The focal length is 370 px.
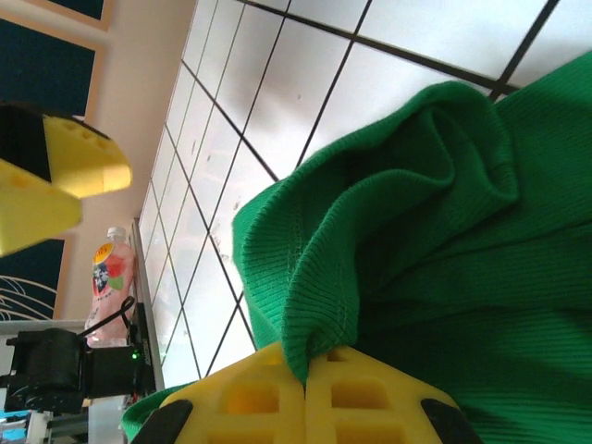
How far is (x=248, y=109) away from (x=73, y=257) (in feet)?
1.88

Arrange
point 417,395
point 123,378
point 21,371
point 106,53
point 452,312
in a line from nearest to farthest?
1. point 417,395
2. point 452,312
3. point 21,371
4. point 123,378
5. point 106,53

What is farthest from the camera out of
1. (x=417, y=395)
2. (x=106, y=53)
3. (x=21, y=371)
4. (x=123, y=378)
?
(x=106, y=53)

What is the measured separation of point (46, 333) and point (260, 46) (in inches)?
16.20

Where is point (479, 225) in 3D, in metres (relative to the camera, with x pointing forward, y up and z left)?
(0.118, 0.000, -0.060)

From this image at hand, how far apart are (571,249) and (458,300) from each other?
0.03m

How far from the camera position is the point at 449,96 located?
0.12 meters

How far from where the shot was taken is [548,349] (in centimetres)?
9.8

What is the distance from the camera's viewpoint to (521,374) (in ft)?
0.33

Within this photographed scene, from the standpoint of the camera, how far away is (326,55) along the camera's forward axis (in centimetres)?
22.2

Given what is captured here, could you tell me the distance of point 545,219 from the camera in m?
0.10

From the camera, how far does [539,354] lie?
0.10 m

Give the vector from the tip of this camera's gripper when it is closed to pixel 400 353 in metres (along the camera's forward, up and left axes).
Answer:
(0.035, -0.011, -0.035)

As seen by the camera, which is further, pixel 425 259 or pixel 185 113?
pixel 185 113

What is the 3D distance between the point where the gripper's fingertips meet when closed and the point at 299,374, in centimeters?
2.4

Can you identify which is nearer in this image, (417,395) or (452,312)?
(417,395)

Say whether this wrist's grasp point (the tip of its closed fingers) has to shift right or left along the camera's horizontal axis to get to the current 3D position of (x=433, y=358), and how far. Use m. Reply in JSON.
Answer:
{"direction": "right", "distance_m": 0.044}

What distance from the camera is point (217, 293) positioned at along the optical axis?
0.32 metres

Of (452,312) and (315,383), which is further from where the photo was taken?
(452,312)

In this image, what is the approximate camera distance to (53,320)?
74.7 centimetres

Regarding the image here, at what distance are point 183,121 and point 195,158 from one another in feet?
0.32

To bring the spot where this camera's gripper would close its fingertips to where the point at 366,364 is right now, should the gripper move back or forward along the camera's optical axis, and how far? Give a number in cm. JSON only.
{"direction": "back", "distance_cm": 1.8}

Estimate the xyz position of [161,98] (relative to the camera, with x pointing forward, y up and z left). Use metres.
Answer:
(0.600, 0.210, 0.222)

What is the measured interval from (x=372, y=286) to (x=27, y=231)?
0.16 m

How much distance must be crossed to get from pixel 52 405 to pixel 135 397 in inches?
4.20

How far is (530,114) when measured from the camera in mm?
115

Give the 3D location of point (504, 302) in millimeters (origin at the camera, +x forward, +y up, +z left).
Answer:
(107, -22, -62)
